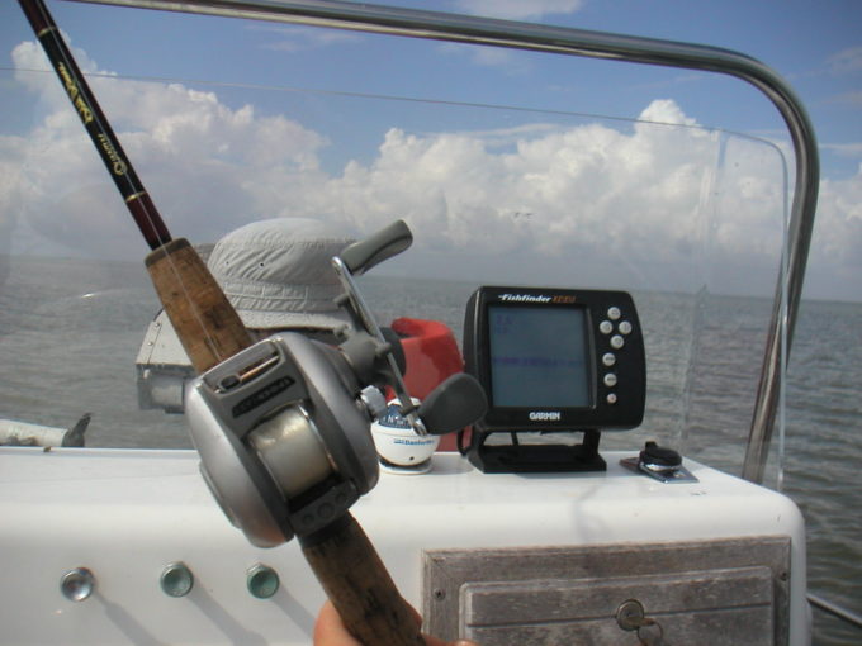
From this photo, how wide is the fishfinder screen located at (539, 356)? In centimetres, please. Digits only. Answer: 9.4
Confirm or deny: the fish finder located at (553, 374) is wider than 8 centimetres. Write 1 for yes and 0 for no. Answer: 1
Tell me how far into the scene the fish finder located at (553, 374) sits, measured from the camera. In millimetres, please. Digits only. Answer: 816
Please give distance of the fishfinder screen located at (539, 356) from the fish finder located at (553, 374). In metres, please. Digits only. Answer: 0.018
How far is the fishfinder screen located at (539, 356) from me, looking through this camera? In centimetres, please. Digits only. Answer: 81.2
